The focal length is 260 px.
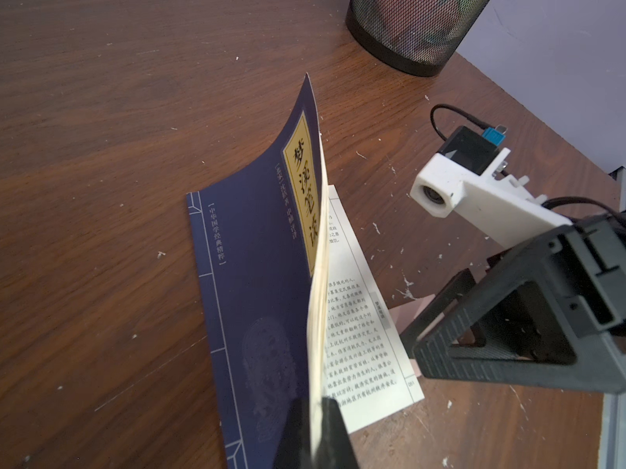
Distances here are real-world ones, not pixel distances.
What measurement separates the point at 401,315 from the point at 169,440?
0.170 meters

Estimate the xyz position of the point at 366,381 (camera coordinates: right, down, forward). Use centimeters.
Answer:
(3.7, 9.6, 17.8)

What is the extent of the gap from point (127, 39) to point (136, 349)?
0.283 m

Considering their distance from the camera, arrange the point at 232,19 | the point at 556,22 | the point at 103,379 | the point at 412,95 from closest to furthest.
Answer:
the point at 103,379 < the point at 232,19 < the point at 412,95 < the point at 556,22

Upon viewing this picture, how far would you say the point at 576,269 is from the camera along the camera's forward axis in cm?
11.5

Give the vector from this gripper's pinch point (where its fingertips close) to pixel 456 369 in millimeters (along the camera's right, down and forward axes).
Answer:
(69, 8, 33)

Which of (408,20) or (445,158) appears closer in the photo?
(445,158)

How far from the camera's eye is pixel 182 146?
22.8 centimetres

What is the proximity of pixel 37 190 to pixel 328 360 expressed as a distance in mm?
223

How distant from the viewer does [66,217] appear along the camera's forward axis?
0.175 metres

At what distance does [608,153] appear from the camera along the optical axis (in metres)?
0.496

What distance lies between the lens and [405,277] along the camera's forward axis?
22.9cm

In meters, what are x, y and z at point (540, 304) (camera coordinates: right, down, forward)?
(0.106, 0.031, 0.120)

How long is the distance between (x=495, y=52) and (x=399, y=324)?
1.977 feet

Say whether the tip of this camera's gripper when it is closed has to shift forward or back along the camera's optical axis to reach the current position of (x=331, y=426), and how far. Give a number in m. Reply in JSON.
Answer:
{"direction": "back", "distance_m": 0.020}

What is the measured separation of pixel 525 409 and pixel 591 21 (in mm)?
589

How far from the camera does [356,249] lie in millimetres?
228

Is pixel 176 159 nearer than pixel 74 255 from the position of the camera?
No

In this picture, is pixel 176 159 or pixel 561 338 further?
pixel 176 159

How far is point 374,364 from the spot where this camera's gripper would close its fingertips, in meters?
0.107

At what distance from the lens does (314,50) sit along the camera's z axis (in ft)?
1.185

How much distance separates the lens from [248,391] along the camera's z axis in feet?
0.500

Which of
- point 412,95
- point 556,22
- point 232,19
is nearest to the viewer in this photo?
point 232,19

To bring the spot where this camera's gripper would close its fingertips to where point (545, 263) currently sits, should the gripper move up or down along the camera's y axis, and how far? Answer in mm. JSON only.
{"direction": "up", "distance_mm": 42}

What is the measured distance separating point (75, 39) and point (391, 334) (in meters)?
0.372

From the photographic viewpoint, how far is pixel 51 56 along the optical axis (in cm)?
23.5

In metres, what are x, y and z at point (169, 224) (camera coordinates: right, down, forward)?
(-0.103, -0.006, 0.192)
